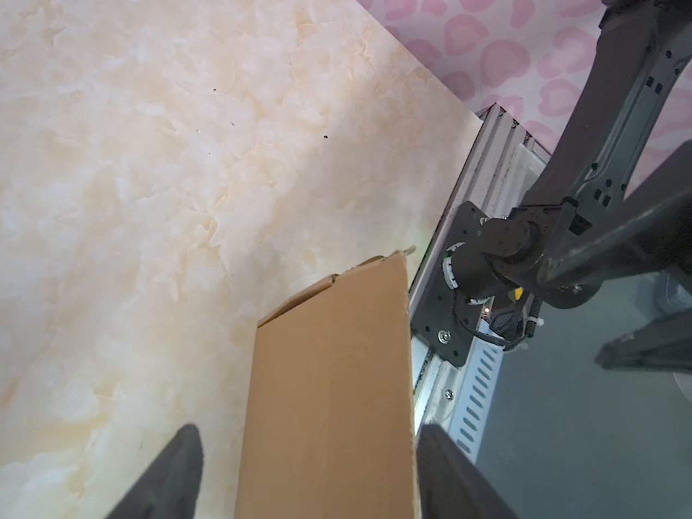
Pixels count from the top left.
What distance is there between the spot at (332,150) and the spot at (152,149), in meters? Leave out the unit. 0.200
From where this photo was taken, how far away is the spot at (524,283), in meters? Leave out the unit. 0.340
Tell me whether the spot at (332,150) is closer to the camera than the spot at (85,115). No.
